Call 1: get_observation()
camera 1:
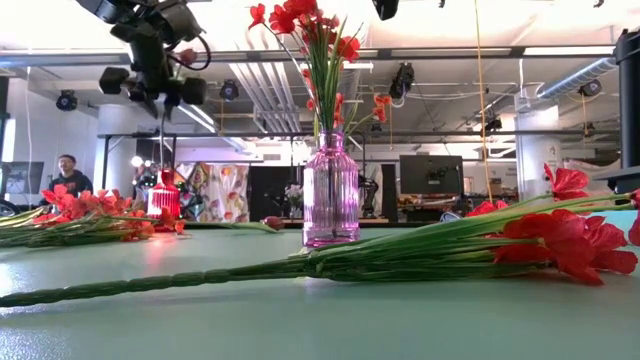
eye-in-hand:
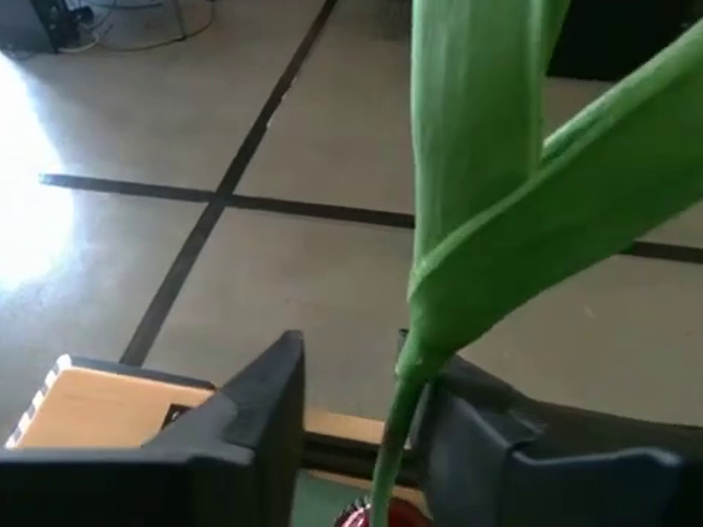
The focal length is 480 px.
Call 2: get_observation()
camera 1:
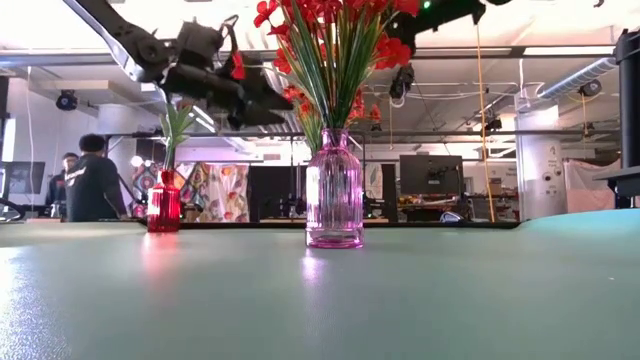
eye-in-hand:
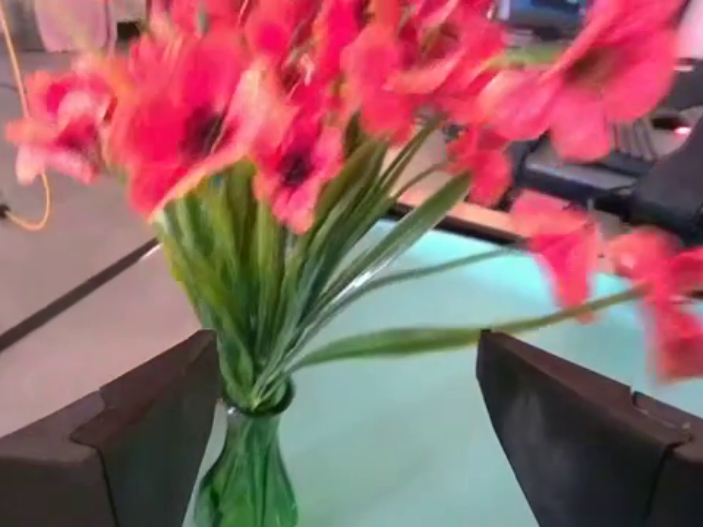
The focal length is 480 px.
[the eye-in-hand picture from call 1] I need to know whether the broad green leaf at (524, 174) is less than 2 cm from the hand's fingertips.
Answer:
No.
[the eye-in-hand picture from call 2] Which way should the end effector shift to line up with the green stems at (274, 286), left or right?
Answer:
Horizontally, the green stems at (274, 286) is offset from the gripper to the left.
